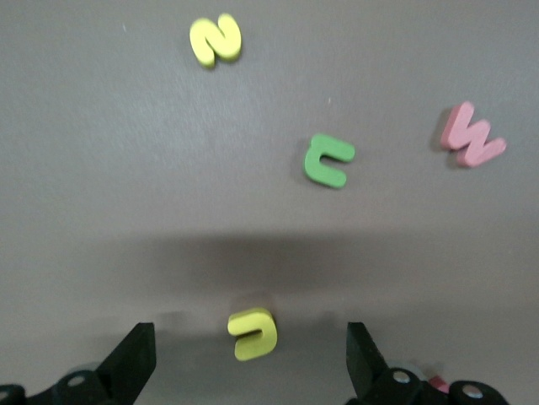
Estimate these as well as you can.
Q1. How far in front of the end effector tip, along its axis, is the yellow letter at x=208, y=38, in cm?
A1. 0.7

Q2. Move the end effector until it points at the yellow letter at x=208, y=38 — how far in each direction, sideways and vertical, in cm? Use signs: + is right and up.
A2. [-2.1, +14.4]

